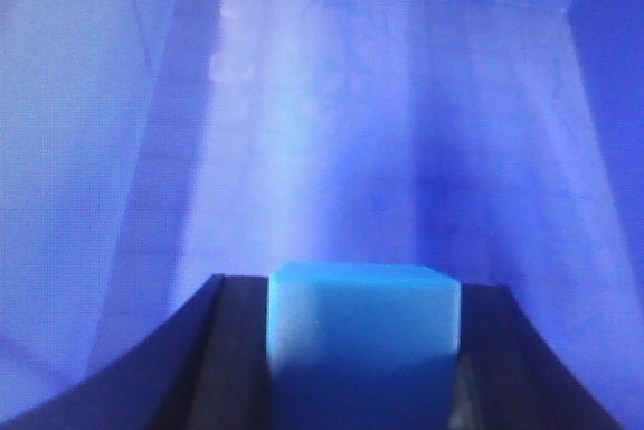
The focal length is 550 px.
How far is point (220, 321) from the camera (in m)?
0.095
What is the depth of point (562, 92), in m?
0.419
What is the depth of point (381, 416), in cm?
9.5
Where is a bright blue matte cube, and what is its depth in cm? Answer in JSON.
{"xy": [363, 335], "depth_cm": 9.2}
